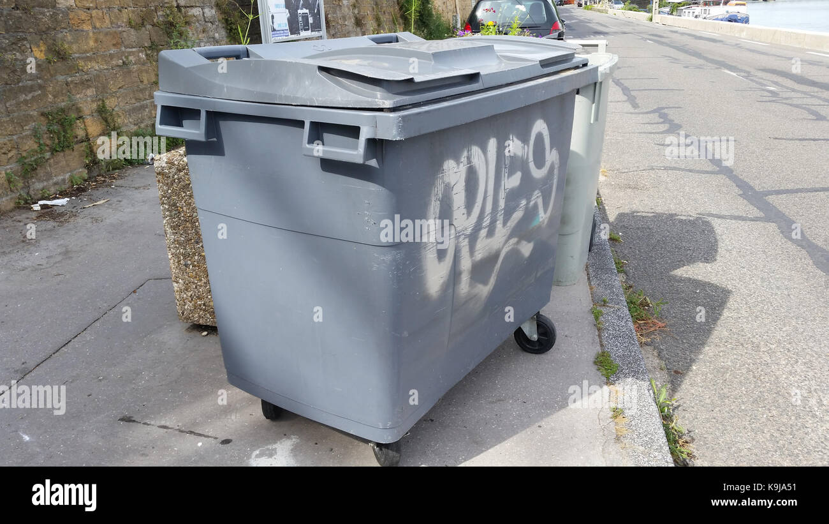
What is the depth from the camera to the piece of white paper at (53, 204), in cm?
544.9
